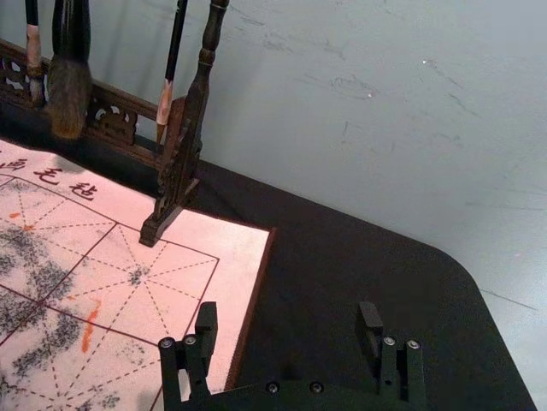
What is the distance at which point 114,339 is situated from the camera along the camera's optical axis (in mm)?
228

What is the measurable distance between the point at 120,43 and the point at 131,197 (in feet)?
0.62

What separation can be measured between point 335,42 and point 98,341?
0.35 meters

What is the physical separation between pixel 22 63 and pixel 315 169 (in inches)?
12.38

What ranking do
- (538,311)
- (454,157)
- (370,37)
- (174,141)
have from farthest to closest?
(538,311), (454,157), (370,37), (174,141)

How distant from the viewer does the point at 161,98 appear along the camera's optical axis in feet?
0.88

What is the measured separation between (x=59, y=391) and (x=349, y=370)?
20.2 cm

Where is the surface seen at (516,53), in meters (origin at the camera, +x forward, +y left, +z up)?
(0.343, -0.252, 0.156)

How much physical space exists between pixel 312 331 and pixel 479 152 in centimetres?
29.6

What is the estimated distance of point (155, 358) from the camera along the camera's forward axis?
0.745 ft

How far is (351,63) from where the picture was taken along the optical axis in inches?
14.35

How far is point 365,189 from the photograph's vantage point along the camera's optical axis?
0.44 meters

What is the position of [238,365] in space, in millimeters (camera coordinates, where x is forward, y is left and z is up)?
(240, 24, -114)

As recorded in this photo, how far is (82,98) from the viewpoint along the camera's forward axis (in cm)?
27.8

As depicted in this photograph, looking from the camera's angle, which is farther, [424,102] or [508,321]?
[508,321]

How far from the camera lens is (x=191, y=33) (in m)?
0.38

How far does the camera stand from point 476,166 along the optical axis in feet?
1.34

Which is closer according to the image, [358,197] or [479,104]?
[479,104]

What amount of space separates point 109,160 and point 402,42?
341 millimetres

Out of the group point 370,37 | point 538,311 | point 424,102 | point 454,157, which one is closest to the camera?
point 370,37

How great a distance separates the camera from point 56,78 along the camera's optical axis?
264mm

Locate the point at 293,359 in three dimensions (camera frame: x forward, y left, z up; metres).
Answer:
(0.258, -0.017, -0.118)

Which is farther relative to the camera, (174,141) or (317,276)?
(317,276)
